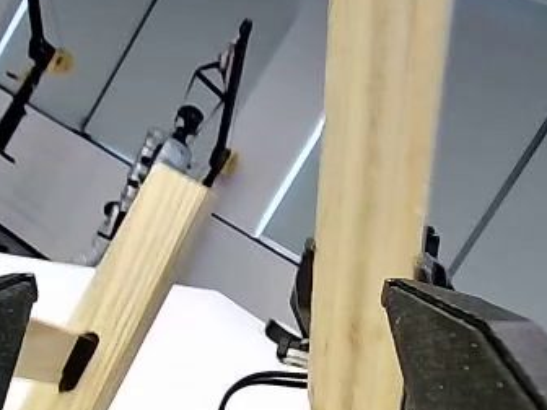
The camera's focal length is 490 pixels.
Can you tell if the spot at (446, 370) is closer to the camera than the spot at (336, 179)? yes
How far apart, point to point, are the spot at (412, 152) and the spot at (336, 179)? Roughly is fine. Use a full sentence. The distance from the spot at (412, 152) to the spot at (336, 179) is 3 cm.
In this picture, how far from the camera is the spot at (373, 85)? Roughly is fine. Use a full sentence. In this image, the depth of the spot at (373, 85) is roughly 19 cm.
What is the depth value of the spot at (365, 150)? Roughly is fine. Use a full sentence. In camera coordinates, the spot at (365, 150) has a depth of 19 cm.
